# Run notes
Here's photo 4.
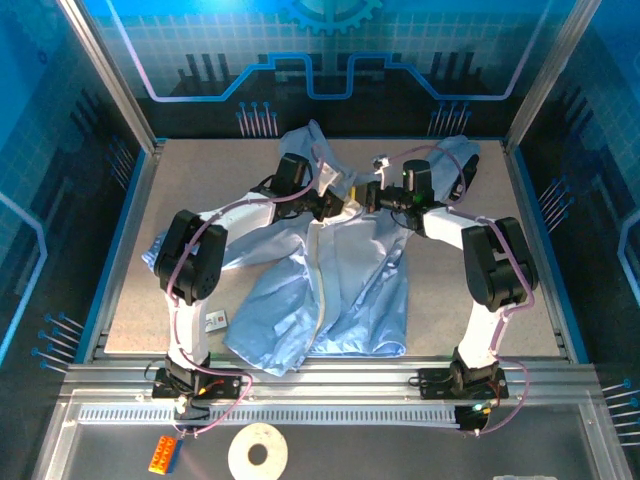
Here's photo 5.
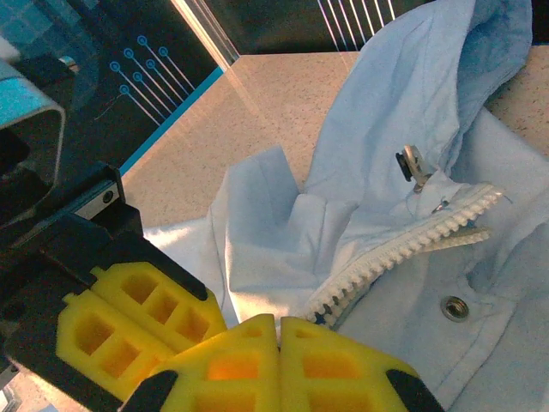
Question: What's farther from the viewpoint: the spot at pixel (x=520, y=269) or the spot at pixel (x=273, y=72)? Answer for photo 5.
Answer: The spot at pixel (x=273, y=72)

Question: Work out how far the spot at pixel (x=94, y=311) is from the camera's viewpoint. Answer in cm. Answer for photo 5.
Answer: 10.6 centimeters

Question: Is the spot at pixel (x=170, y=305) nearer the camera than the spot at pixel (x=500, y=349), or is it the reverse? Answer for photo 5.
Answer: The spot at pixel (x=170, y=305)

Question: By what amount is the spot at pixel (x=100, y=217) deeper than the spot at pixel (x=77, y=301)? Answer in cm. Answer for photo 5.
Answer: 4.8 centimeters

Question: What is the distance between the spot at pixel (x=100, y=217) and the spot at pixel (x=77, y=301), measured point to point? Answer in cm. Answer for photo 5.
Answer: 5.7 centimeters

